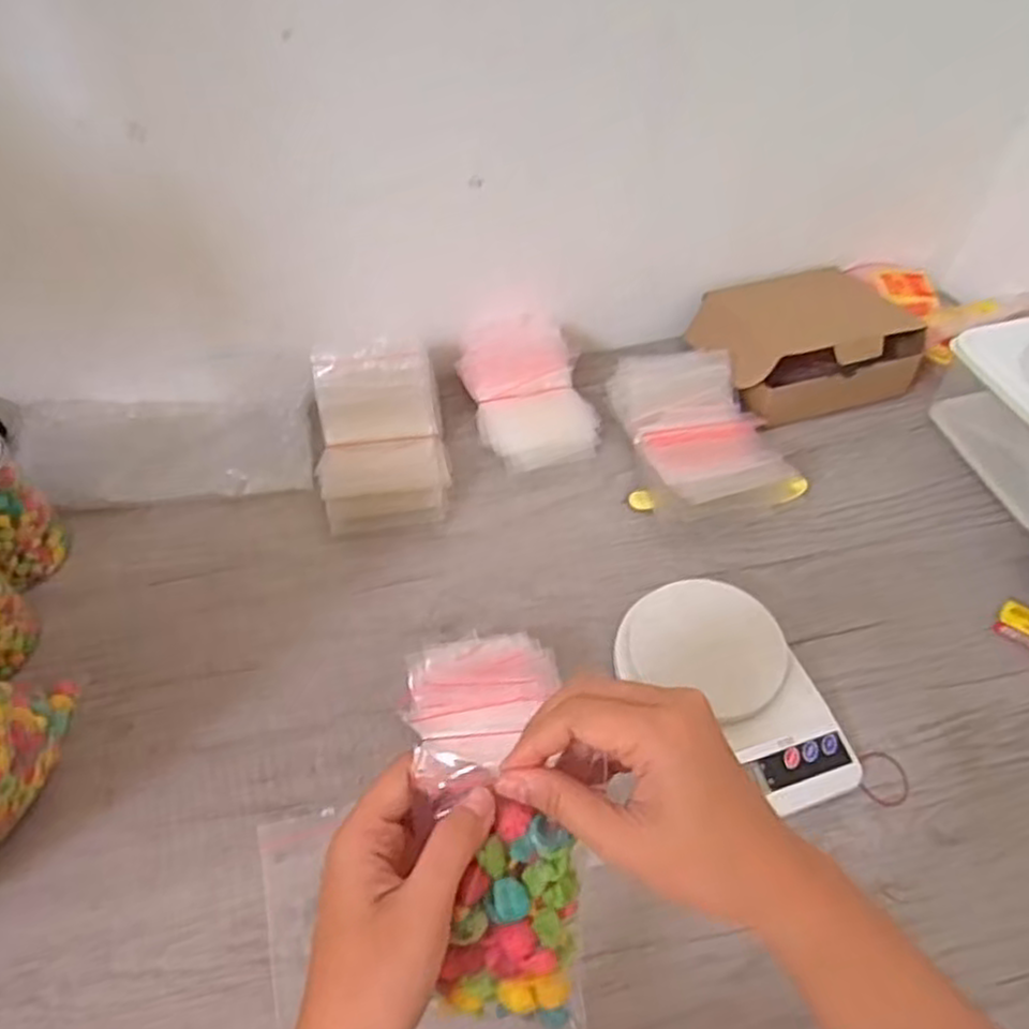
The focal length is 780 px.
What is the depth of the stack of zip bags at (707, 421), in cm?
72.7
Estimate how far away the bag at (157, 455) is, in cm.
73.1
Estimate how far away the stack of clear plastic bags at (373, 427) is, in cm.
71.9
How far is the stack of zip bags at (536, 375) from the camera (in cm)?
76.1
